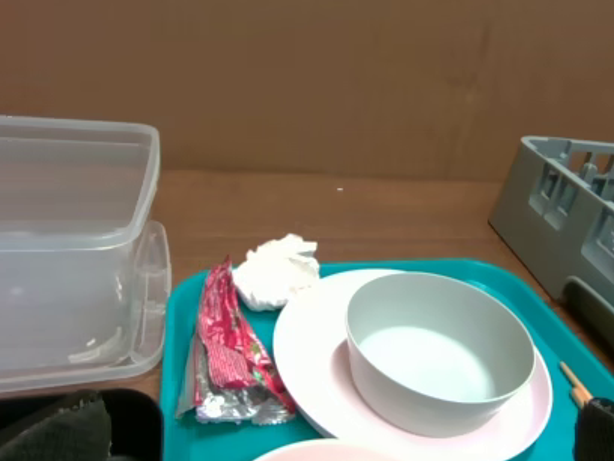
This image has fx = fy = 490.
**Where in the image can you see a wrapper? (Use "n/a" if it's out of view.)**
x=226, y=354

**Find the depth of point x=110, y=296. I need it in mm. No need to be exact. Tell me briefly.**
286 mm, roughly.

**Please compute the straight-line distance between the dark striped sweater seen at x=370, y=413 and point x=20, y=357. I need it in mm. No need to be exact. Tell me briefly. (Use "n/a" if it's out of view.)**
n/a

